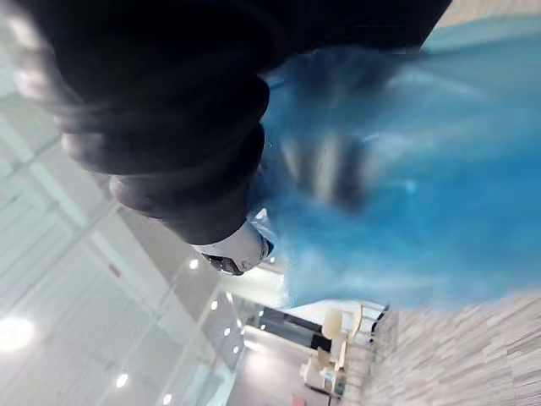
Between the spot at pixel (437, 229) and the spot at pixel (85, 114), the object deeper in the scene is the spot at pixel (437, 229).
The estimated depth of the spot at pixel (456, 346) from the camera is 160.8 cm.
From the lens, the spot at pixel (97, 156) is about 7.7 cm away.
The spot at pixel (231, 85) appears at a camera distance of 8.0 cm.
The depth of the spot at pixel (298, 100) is 16.7 cm.
